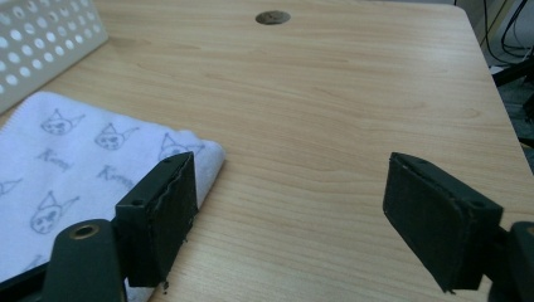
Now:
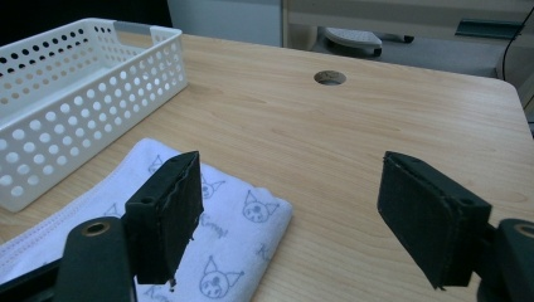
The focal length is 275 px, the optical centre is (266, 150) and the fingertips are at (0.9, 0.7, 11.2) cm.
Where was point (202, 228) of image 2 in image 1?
[106, 182]
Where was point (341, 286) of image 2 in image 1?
[283, 228]
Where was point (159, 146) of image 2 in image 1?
[59, 99]
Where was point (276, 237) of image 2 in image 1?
[201, 182]
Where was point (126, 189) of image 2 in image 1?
[12, 152]
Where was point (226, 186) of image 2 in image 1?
[139, 133]
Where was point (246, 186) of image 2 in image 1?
[164, 130]
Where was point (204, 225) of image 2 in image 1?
[109, 179]
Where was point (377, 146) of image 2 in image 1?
[323, 79]
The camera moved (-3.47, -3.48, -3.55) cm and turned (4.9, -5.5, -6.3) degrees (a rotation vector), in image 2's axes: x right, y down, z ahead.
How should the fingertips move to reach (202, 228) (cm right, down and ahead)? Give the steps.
Match in image 1: (106, 182)
Lens distortion: small
Corrected for the turn = (106, 182) rotated by (-4.9, 5.5, 6.3) degrees = (134, 188)
Shift in x = 134 − 202 = -68 px
Pixels from centre = 134 − 266 = -132 px
Depth = (focal length × move right − pixels from centre × move ahead) / shift = (275 × (-3.47) − (-132) × (-3.55)) / (-68) = (-954.25 − 468.6) / (-68) = -1422.85 / (-68) = 20.9 cm
Right of the camera = (x − centre x) × depth / focal length = (202 − 266) × 20.9 / 275 = -4.9 cm
Down from the camera = (y − centre y) × depth / focal length = (228 − 150) × 20.9 / 275 = 5.9 cm
Offset = (right, down, depth) − fingertips = (-4.9, 5.9, 20.9) − (0.9, 0.7, 11.2) = (-5.8, 5.2, 9.7) cm
Between the fingers? no
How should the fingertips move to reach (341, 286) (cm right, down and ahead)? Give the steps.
Match in image 1: (283, 228)
Lens distortion: small
Corrected for the turn = (283, 228) rotated by (-4.9, 5.5, 6.3) degrees = (300, 258)
Shift in x = 300 − 341 = -41 px
Pixels from centre = 300 − 266 = 34 px
Depth = (focal length × move right − pixels from centre × move ahead) / shift = (275 × (-3.47) − 34 × (-3.55)) / (-41) = (-954.25 − (-120.7)) / (-41) = -833.55 / (-41) = 20.3 cm
Right of the camera = (x − centre x) × depth / focal length = (341 − 266) × 20.3 / 275 = 5.5 cm
Down from the camera = (y − centre y) × depth / focal length = (286 − 150) × 20.3 / 275 = 10.0 cm
Offset = (right, down, depth) − fingertips = (5.5, 10.0, 20.3) − (0.9, 0.7, 11.2) = (4.6, 9.3, 9.1) cm
Between the fingers? no
